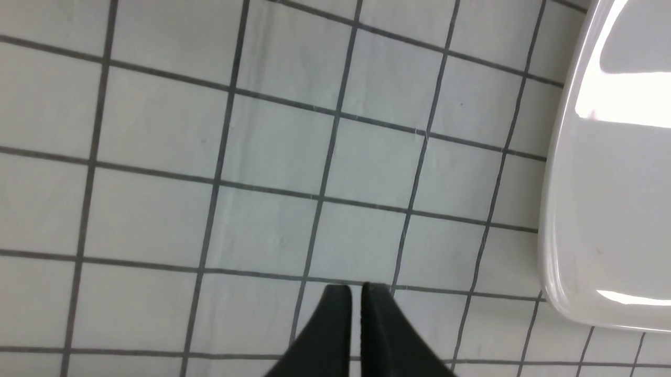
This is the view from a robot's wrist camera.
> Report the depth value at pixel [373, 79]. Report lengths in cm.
22.7 centimetres
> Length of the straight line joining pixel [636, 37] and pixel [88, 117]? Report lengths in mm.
273 millimetres
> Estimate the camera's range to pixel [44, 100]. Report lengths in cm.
18.5 centimetres
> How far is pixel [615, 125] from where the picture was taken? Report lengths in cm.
26.0 centimetres
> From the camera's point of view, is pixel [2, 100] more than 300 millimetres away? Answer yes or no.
no
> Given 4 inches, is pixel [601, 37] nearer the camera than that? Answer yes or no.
no
